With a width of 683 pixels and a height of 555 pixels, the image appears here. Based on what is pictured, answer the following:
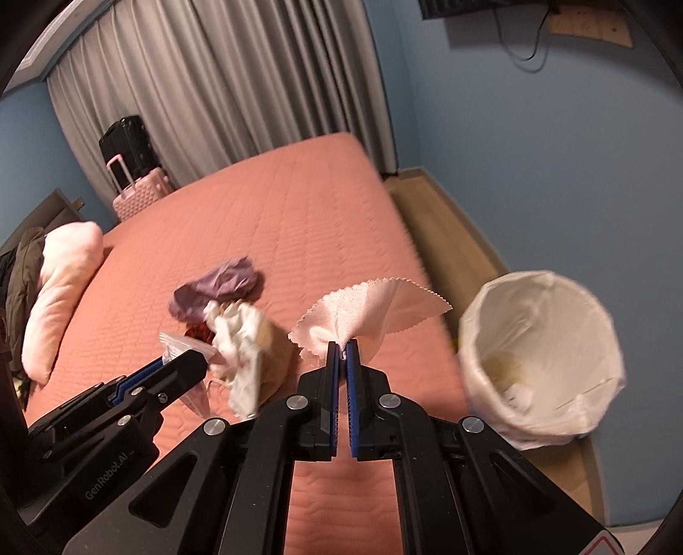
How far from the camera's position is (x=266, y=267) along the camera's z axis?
48.2 centimetres

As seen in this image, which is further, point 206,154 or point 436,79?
point 206,154

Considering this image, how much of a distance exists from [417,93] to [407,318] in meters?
1.621

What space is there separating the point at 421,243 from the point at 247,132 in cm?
129.0

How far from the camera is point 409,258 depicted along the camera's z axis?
0.430 meters

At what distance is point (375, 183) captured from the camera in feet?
2.117

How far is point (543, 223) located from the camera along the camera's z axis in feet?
2.007

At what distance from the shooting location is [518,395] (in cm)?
38.2

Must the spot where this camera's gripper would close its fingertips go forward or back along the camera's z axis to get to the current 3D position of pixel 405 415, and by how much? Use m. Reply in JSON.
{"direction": "back", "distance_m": 0.056}

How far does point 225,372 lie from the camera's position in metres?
0.308

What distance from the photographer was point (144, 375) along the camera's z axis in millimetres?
110

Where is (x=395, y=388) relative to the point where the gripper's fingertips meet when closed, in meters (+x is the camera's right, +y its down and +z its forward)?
(0.059, 0.078, 0.152)

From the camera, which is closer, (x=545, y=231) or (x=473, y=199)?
(x=545, y=231)

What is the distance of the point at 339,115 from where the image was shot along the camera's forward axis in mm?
1372

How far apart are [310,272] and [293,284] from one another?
35 millimetres

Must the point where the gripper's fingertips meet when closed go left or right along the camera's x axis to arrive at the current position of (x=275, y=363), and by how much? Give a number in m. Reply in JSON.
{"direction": "left", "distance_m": 0.078}

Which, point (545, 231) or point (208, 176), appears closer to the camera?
point (545, 231)

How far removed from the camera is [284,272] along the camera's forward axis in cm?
45.8

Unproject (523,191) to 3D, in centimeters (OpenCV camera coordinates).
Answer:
(58.4, -30.6, 66.7)

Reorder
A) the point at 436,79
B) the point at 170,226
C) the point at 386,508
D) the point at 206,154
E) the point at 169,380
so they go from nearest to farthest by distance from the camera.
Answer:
the point at 169,380 < the point at 386,508 < the point at 170,226 < the point at 436,79 < the point at 206,154

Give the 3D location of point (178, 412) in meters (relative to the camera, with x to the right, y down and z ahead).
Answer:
(-0.244, 0.186, 0.304)

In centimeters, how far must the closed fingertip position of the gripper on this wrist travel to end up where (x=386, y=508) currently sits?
19.6

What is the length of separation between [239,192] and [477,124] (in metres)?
0.926

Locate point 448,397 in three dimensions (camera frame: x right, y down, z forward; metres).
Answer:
(0.120, 0.125, 0.264)

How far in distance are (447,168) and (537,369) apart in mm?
1162

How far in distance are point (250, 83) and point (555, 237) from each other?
168.6 cm

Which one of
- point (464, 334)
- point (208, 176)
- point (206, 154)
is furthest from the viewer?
point (206, 154)
